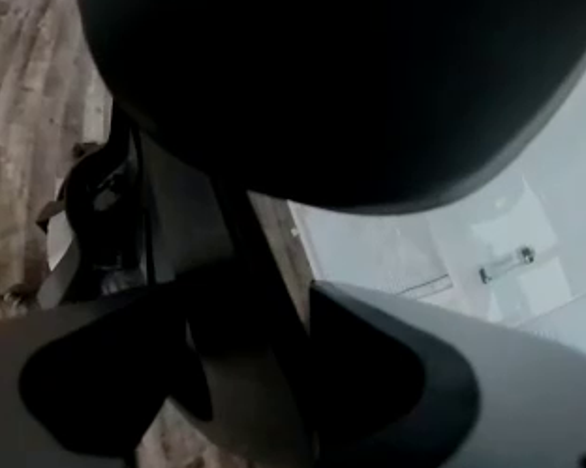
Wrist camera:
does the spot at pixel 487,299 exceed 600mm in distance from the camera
Yes.
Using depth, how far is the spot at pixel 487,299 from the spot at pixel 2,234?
1940mm.
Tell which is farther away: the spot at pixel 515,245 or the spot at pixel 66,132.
The spot at pixel 515,245.
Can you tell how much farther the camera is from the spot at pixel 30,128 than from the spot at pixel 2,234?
123mm.
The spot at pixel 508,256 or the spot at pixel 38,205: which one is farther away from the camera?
The spot at pixel 508,256.
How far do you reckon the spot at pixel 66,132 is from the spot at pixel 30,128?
153mm.
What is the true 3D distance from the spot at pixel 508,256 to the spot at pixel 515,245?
61mm.
